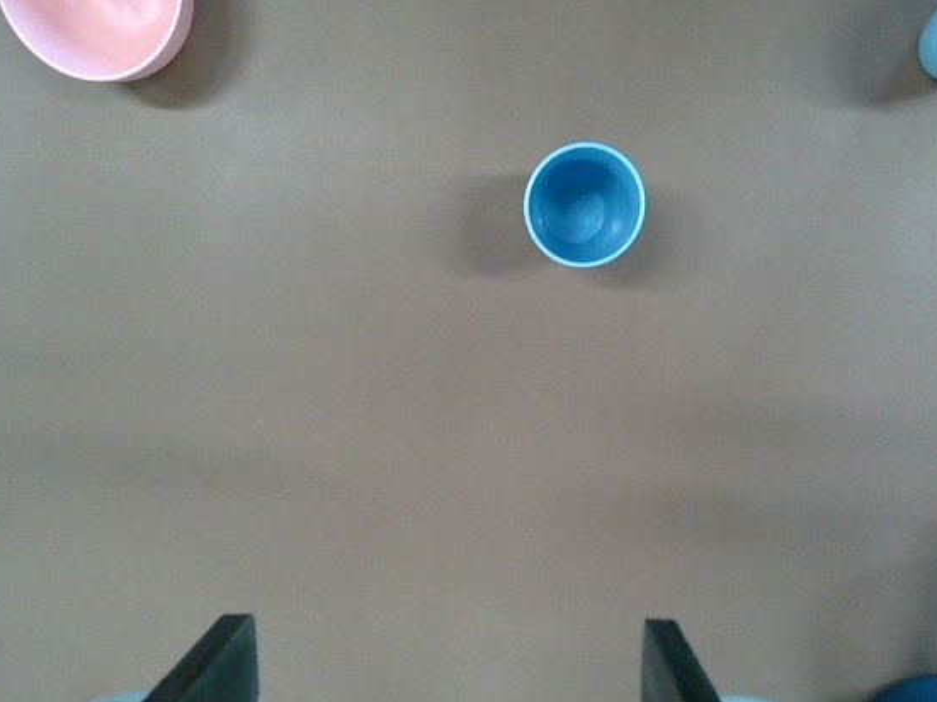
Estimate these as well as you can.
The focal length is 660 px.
The blue cup located at (584, 192) — how much sideways and how much up or down to line up, in cm? 8.2cm to the right and 17.8cm up.
How far away along the pointing direction is the blue cup located at (584, 192) from the gripper fingertips, in cm? 38.3cm.
